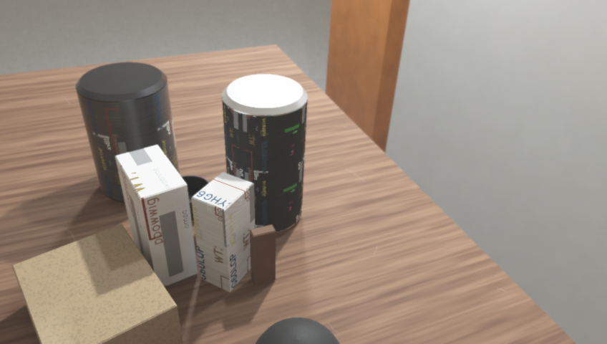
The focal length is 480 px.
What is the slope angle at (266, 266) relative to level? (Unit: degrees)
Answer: 90
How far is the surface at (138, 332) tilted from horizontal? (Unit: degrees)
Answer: 90
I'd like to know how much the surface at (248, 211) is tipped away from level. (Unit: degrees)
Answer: 90
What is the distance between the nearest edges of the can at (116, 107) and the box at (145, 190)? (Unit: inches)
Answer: 1.7
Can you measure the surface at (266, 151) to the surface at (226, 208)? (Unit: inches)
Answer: 2.5
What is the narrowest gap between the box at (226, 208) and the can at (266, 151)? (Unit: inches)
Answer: 1.0
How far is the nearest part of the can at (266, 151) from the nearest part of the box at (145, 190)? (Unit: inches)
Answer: 1.9
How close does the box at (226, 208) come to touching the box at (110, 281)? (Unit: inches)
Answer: 1.4
